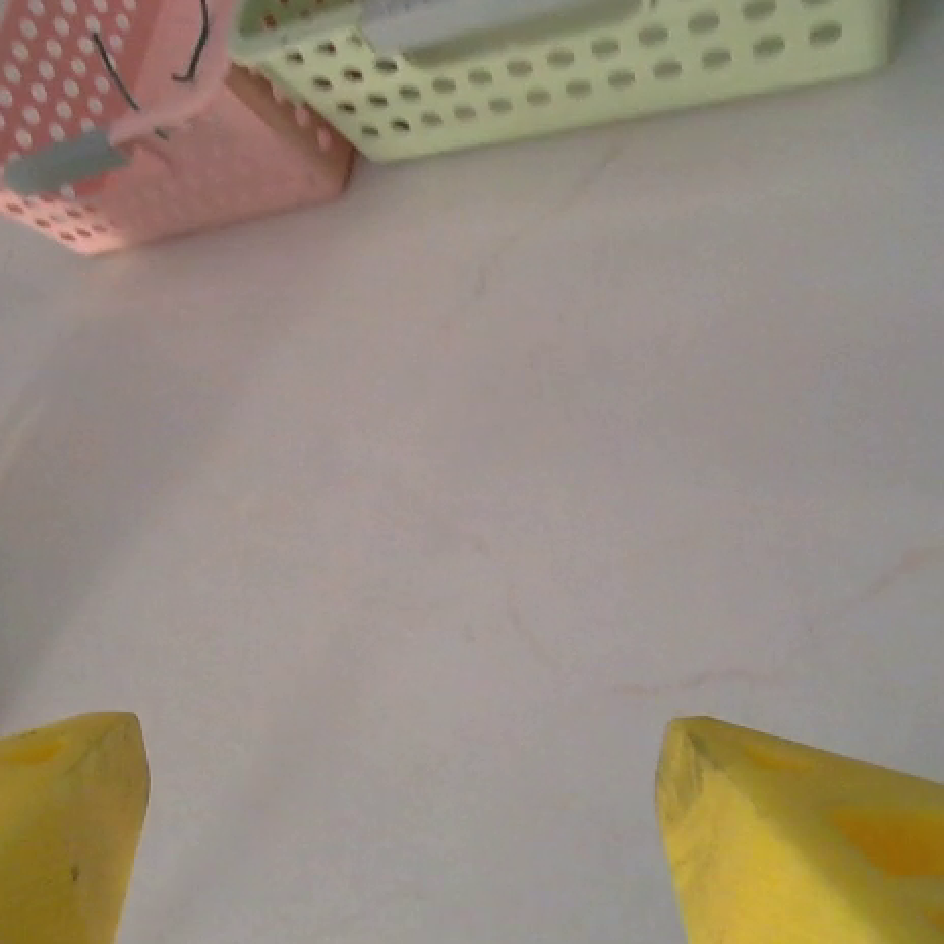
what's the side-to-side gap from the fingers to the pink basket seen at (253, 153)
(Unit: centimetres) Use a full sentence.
The horizontal offset in the image from the tool tip to the pink basket seen at (253, 153) is 5.9 cm left.
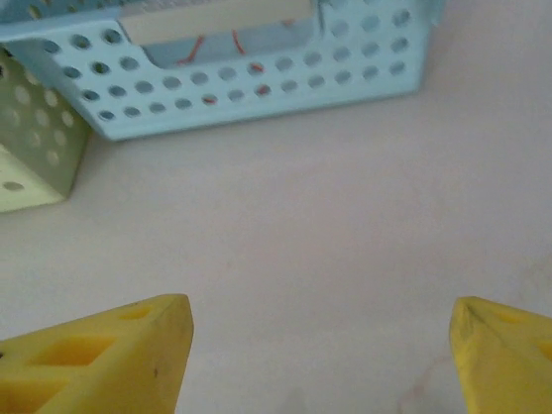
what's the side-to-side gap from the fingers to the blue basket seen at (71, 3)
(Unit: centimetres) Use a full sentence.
The horizontal offset in the image from the tool tip to the blue basket seen at (71, 3) is 14.5 cm left.
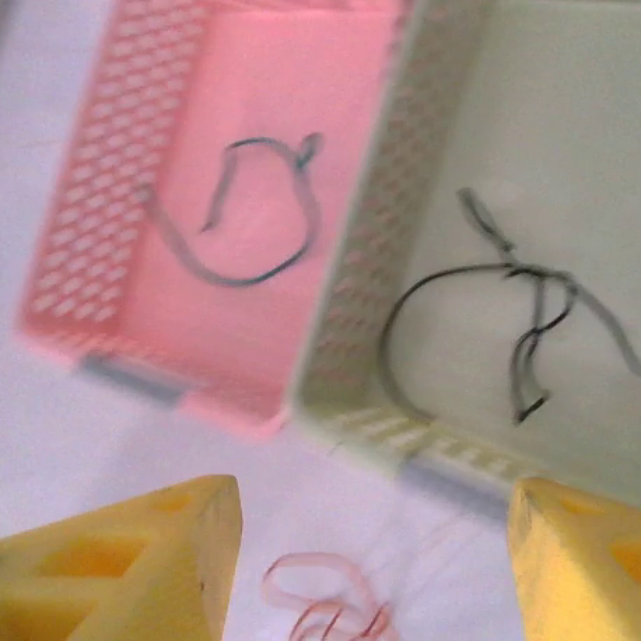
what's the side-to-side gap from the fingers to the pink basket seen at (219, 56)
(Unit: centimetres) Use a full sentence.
The horizontal offset in the image from the tool tip to the pink basket seen at (219, 56) is 11.9 cm left.
